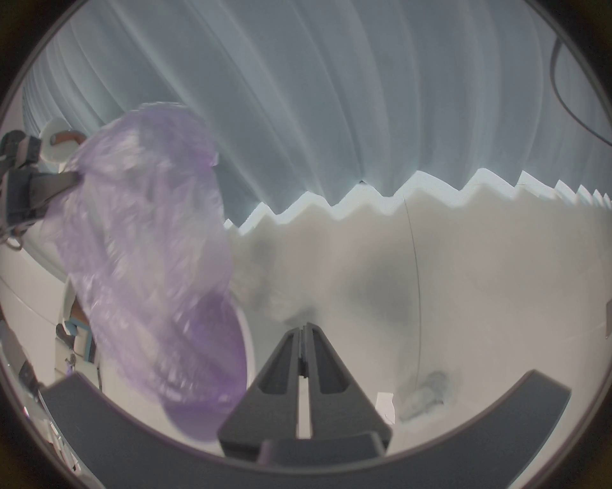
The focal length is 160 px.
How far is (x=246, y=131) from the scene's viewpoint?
0.362 metres

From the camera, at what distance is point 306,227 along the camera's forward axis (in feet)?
1.674

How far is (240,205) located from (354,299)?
0.514 meters

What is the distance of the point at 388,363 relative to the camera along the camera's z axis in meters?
0.242

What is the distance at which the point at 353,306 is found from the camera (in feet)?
1.090

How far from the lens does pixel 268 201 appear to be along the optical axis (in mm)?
531

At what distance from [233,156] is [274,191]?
6.52 inches

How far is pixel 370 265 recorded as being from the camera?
0.358 m

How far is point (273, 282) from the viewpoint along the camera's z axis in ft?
1.513

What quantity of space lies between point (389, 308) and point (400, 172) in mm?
318

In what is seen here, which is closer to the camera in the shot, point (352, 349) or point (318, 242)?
point (352, 349)

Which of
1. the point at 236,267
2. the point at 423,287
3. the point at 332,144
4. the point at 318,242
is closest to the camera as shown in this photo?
the point at 423,287

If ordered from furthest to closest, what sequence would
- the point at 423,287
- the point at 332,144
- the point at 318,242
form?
1. the point at 318,242
2. the point at 332,144
3. the point at 423,287

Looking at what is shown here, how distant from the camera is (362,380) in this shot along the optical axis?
246 millimetres

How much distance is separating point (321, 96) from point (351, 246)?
344 millimetres

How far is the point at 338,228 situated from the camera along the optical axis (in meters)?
0.453

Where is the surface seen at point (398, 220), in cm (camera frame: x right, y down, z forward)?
(23.4, -6.3, 37.8)

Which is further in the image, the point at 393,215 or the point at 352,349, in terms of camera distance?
the point at 393,215

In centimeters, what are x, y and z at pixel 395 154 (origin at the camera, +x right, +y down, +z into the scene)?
(20.6, -20.8, 32.2)

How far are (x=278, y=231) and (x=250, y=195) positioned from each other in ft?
0.621

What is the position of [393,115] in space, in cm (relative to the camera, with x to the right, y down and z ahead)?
(17.0, -25.0, 24.4)

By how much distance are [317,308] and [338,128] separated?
0.412 m

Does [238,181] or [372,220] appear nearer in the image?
[372,220]
